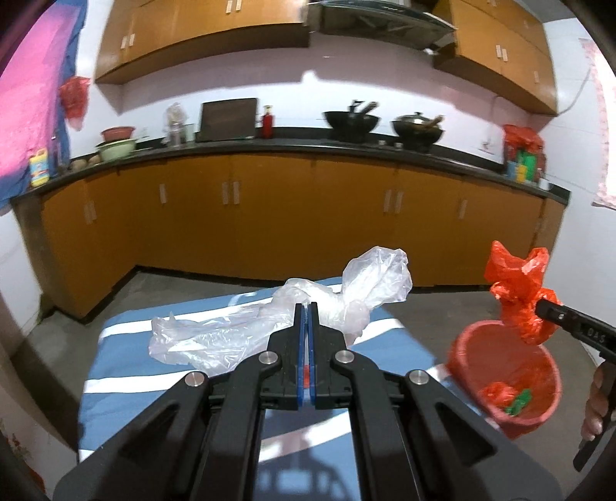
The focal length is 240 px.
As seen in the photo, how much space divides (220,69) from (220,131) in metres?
0.50

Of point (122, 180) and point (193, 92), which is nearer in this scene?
point (122, 180)

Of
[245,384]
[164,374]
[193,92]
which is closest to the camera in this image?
[245,384]

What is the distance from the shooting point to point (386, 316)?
412 millimetres

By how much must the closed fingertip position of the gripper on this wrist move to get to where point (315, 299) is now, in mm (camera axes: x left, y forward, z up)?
(-5, 11, 5)

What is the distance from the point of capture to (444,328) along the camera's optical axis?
1025mm

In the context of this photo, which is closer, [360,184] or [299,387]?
[299,387]

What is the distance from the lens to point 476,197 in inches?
39.40

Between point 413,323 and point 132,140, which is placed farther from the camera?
point 132,140

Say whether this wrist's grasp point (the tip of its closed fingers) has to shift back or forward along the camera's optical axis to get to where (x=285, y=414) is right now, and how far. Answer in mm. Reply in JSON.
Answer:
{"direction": "forward", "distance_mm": 113}

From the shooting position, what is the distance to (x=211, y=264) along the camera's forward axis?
124.4cm

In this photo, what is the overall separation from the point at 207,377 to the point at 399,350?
0.35 m

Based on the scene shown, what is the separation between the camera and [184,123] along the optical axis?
49.33 inches

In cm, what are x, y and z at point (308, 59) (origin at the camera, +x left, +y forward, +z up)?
(-0.6, 120.3, 126.3)

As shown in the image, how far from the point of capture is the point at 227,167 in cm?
101.1

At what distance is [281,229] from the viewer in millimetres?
1139

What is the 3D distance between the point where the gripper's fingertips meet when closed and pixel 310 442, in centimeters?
20.2

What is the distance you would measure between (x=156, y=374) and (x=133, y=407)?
0.07 metres

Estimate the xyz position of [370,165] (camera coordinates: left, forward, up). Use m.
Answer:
(-0.280, 0.986, 0.378)

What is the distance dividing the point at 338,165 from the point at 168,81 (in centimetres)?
153.4

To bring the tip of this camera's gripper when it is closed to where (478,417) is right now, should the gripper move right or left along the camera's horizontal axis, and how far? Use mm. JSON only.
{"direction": "right", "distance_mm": 48}

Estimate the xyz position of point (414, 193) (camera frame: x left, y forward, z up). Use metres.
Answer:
(-0.509, 1.026, 0.271)

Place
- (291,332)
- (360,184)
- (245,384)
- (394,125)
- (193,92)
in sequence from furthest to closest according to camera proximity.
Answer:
(193,92)
(394,125)
(360,184)
(291,332)
(245,384)

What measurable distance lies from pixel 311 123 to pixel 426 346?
145.0 centimetres

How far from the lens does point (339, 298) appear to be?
0.15 metres

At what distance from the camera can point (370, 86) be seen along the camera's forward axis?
1262 mm

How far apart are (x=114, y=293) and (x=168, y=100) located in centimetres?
142.6
